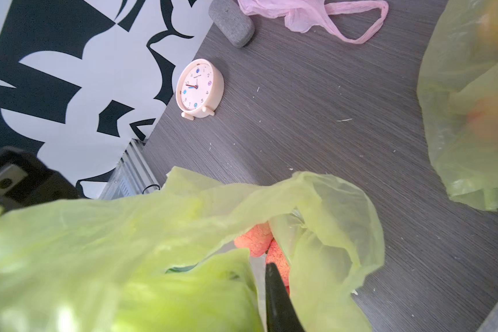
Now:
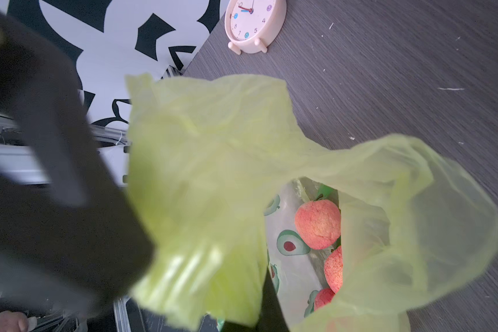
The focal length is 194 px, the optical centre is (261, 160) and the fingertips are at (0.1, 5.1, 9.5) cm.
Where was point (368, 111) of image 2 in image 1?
[297, 146]
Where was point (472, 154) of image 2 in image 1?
[370, 162]
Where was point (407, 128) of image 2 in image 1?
[326, 152]
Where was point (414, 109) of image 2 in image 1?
[327, 138]
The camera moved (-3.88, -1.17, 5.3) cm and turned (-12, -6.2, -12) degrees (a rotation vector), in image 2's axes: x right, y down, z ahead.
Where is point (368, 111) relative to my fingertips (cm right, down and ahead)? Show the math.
Same point in image 1: (297, 146)
Lens distortion: small
Without the rotation = (297, 146) rotated by (12, 6.2, 12) degrees = (328, 114)
Parallax in x = 328 - 368 = -40 px
Pixels from centre = 328 - 261 = 67 px
Depth = (focal length * move right - pixels from centre * move ahead) / parallax = (194 * (-3.88) - 67 * 5.3) / (-40) = (-752.72 - 355.1) / (-40) = -1107.82 / (-40) = 27.7 cm
Right of the camera: about 15.3 cm
Down from the camera: about -6.5 cm
From the fingertips = (right, down, depth) - fingertips = (15.3, -6.5, 27.7) - (0.1, 5.1, 9.5) = (15.2, -11.6, 18.2) cm
Is that point where the fingertips would close? no
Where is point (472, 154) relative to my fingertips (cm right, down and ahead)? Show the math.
Same point in image 1: (370, 162)
Lens distortion: small
Without the rotation = (370, 162) rotated by (12, 6.2, 12) degrees = (402, 147)
Parallax in x = 402 - 472 = -70 px
Pixels from centre = 402 - 261 = 141 px
Depth = (focal length * move right - pixels from centre * move ahead) / parallax = (194 * (-3.88) - 141 * 5.3) / (-70) = (-752.72 - 747.3) / (-70) = -1500.02 / (-70) = 21.4 cm
Right of the camera = (x - centre x) * depth / focal length = (472 - 261) * 21.4 / 194 = 23.3 cm
Down from the camera = (y - centre y) * depth / focal length = (154 - 160) * 21.4 / 194 = -0.7 cm
From the fingertips = (right, down, depth) - fingertips = (23.3, -0.7, 21.4) - (0.1, 5.1, 9.5) = (23.2, -5.8, 11.9) cm
Is that point where the fingertips would close? no
